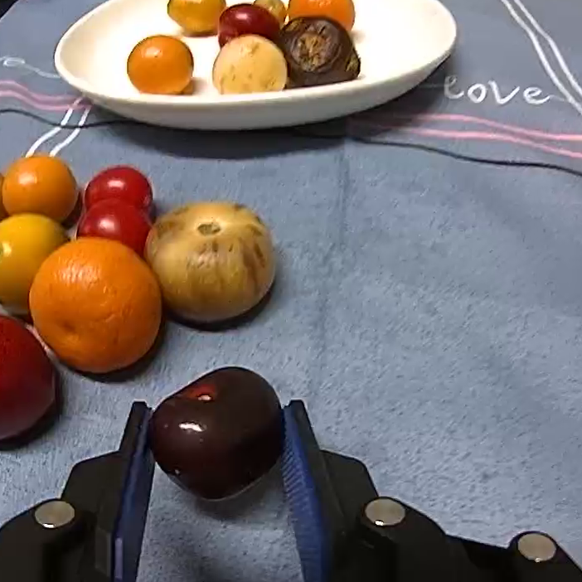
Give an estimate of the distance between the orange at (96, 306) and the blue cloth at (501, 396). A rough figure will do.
~13 centimeters.
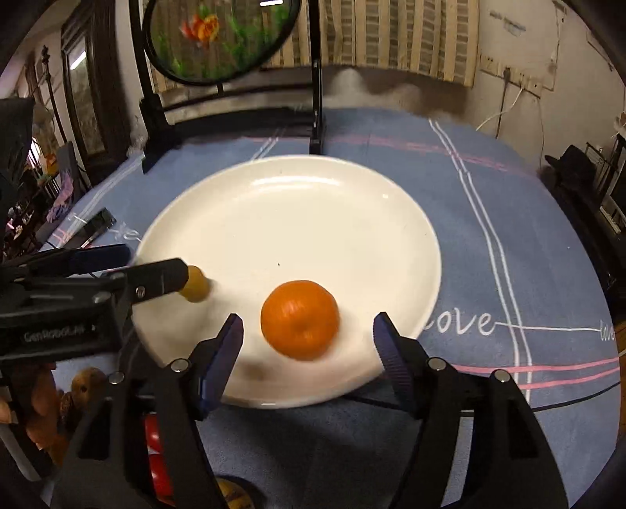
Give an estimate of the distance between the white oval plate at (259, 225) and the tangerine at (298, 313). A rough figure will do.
~13 centimeters.
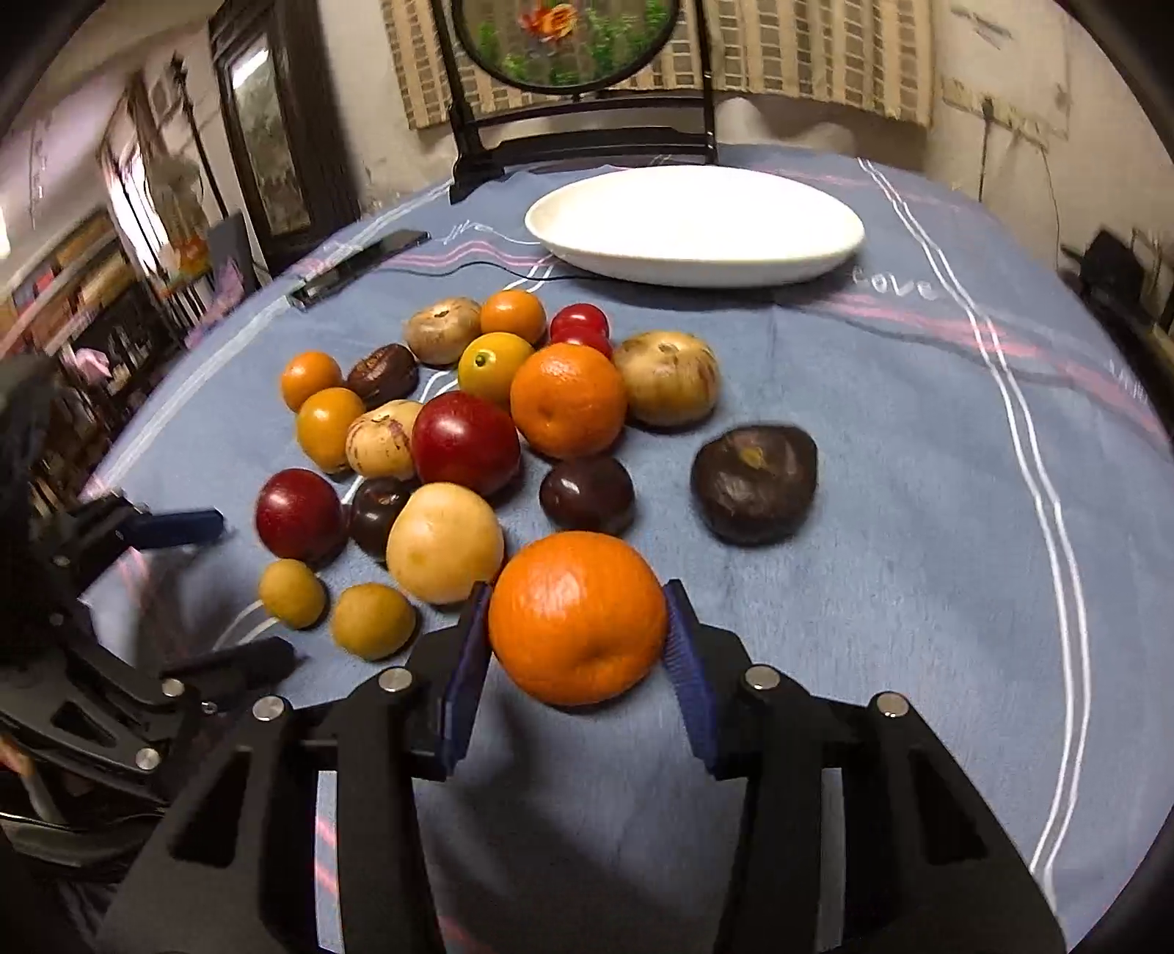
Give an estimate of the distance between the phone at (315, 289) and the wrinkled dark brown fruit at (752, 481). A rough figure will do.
~44 centimeters.
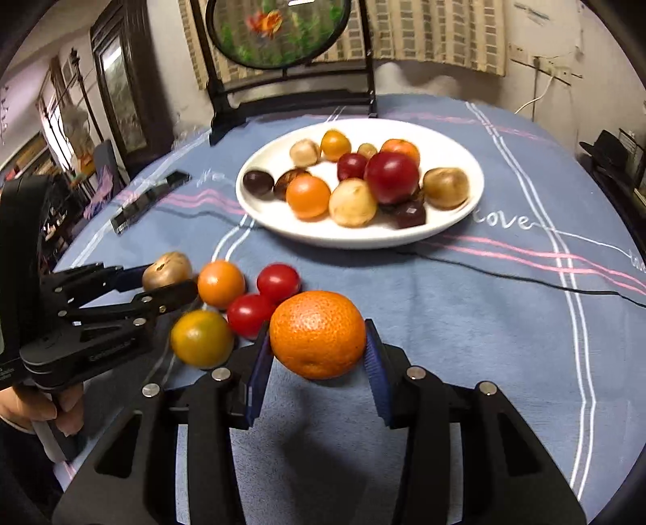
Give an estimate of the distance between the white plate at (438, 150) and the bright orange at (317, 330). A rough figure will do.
~27 centimeters.
